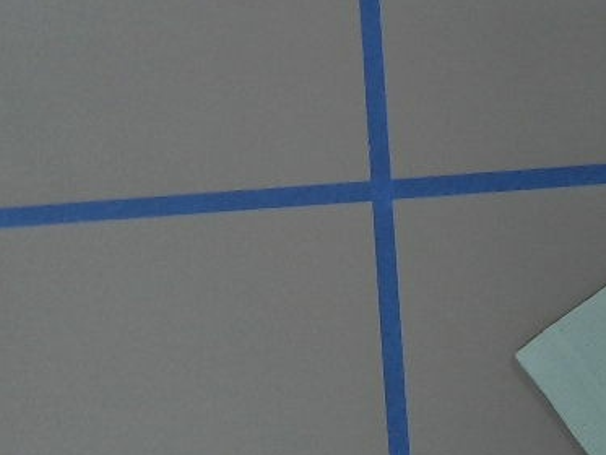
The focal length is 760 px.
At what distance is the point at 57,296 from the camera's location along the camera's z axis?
383 millimetres

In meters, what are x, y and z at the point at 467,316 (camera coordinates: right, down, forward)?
(0.079, 0.043, 0.362)

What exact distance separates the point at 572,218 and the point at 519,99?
0.207 feet

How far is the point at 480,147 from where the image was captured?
1.187 ft

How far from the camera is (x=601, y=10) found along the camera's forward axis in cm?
35.6

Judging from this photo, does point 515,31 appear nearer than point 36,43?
Yes

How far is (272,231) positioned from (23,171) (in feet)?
0.42

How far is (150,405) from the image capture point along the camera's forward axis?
14.84 inches

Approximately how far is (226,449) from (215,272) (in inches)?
3.37

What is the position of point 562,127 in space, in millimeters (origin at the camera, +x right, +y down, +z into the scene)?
(126, -49, 358)

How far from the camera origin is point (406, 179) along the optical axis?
0.36m

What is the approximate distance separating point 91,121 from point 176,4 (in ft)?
0.23

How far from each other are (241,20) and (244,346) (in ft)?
0.53

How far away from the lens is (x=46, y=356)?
38.3 centimetres

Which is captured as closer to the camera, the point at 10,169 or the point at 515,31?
the point at 515,31

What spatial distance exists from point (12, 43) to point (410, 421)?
0.27 meters

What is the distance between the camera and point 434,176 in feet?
1.19

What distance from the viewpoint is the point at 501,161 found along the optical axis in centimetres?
36.1

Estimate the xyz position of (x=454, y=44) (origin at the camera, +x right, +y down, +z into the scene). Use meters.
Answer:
(0.074, -0.090, 0.364)

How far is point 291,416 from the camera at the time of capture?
0.37 m
